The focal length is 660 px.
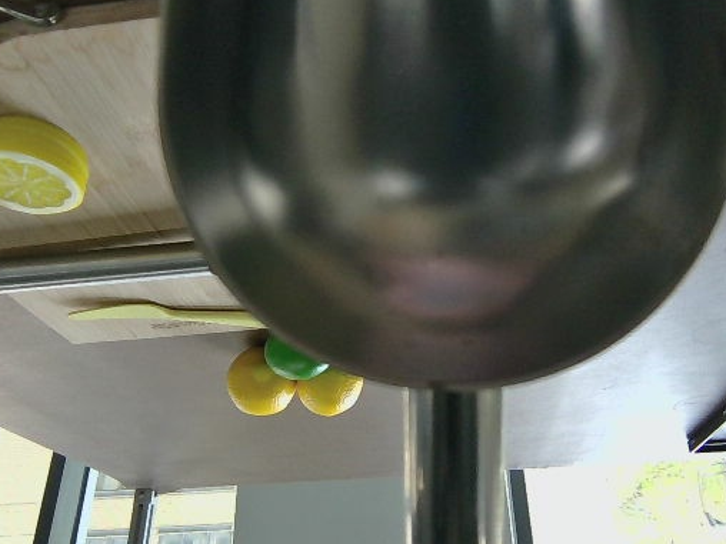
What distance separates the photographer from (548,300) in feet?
0.29

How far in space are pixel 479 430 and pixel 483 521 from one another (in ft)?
0.05

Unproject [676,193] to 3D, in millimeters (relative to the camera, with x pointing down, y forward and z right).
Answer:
(-11, 88, 42)

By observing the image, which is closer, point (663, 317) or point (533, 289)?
point (533, 289)

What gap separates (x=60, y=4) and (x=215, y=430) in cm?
68.6

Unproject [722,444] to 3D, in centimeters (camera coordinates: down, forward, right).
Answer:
(25.8, 96.9, 53.6)

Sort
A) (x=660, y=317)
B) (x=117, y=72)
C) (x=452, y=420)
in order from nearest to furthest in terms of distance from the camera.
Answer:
(x=452, y=420)
(x=117, y=72)
(x=660, y=317)

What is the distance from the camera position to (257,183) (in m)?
0.09

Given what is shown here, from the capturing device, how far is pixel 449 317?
0.09 meters

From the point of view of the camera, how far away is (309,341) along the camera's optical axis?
0.10m

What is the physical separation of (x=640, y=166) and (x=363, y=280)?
39 millimetres

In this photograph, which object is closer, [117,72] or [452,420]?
[452,420]

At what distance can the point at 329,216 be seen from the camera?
3.35 inches

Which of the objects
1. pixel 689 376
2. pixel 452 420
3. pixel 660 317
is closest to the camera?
pixel 452 420

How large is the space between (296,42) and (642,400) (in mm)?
852

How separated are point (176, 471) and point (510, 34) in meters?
1.13

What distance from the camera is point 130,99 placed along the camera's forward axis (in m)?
0.34

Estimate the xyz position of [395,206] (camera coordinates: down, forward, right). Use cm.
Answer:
(-0.8, 8.2, 0.4)

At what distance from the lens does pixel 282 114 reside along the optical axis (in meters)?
0.08

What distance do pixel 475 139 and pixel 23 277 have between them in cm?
45.1

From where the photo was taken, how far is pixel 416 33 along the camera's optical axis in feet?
0.25

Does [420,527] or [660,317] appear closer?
[420,527]

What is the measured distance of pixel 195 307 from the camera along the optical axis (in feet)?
1.79
